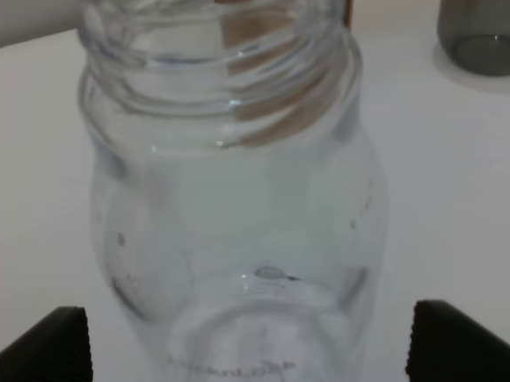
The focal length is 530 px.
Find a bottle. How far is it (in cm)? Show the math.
Position in the image: (239, 202)
Edges: (92, 192), (384, 183)
Size in the image = sqrt((384 - 92)^2 + (192 - 183)^2) = 292 px
Actual size: about 14.1 cm
Distance = focal length * actual size / size in the image = 530 * 14.1 / 292 = 25.6 cm
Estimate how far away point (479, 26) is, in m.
0.294
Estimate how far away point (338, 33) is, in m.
0.339
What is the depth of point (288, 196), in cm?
24.8
